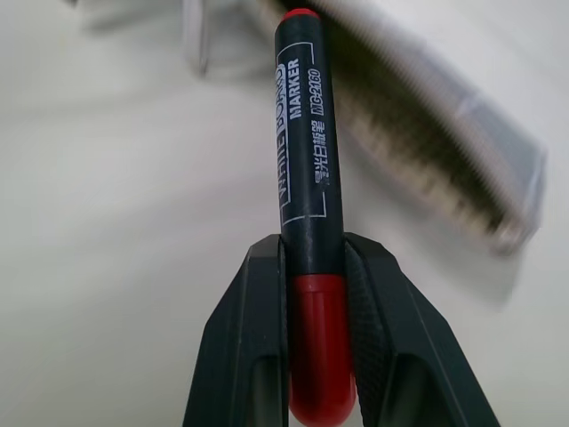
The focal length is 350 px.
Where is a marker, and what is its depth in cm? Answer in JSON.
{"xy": [323, 384], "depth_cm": 7.6}
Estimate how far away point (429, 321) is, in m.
0.06
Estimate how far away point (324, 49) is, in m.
0.11
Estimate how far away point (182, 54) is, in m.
0.19
